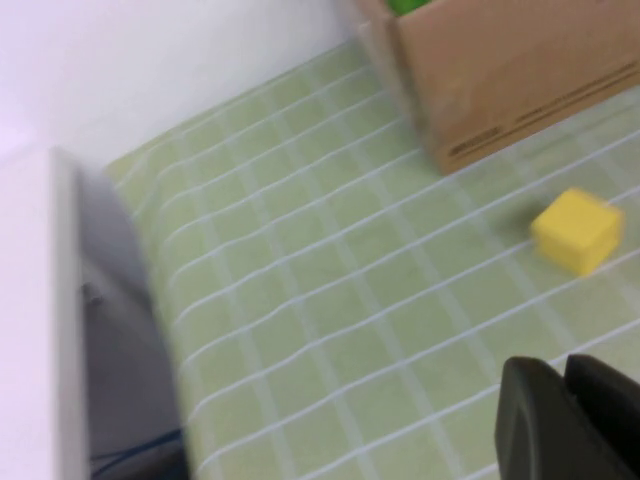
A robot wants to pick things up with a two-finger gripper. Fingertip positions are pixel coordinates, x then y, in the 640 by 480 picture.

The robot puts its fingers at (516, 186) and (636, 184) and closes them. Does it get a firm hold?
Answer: No

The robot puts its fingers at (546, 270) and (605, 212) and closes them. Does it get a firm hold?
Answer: Yes

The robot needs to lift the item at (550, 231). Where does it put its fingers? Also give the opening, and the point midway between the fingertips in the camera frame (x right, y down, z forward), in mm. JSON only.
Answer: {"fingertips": [[512, 221], [632, 281]], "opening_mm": 85, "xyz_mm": [164, 1, 397]}

